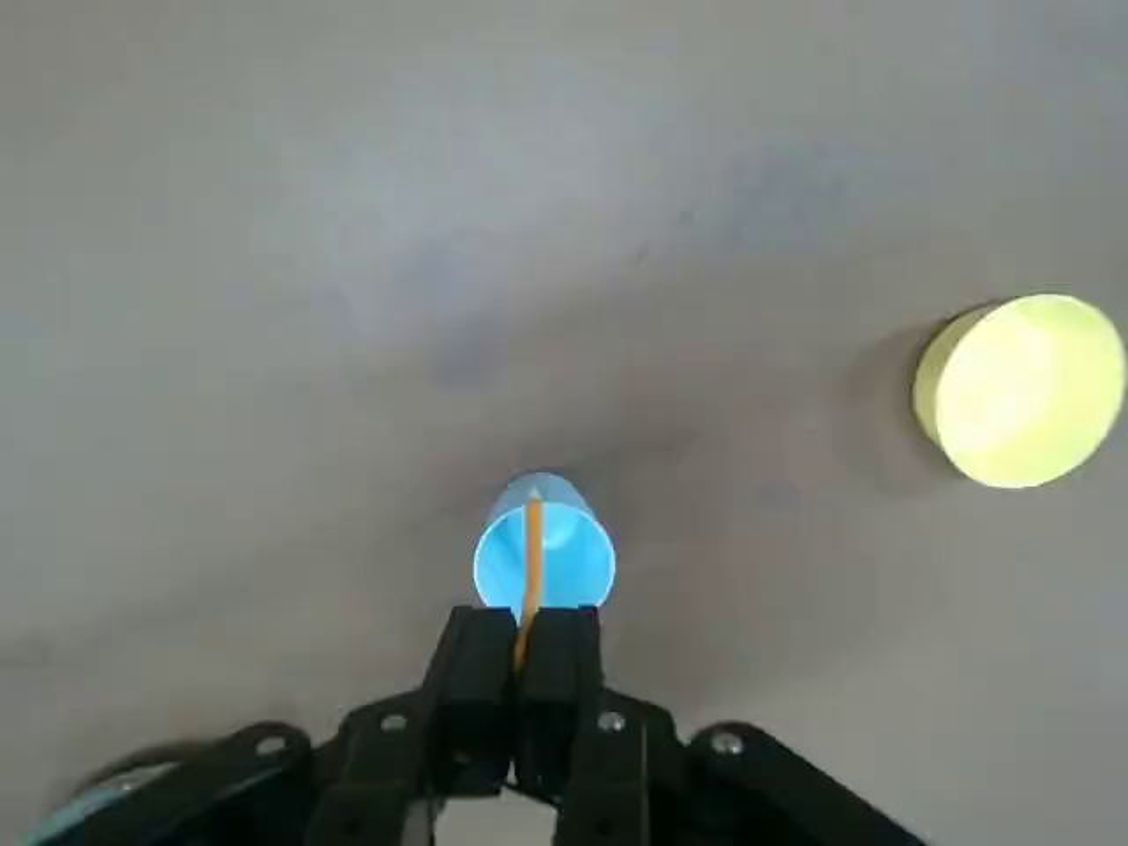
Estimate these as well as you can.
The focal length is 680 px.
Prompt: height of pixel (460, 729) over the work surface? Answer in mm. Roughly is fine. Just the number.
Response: 321

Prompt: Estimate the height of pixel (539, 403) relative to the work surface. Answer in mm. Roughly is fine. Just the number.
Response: 0

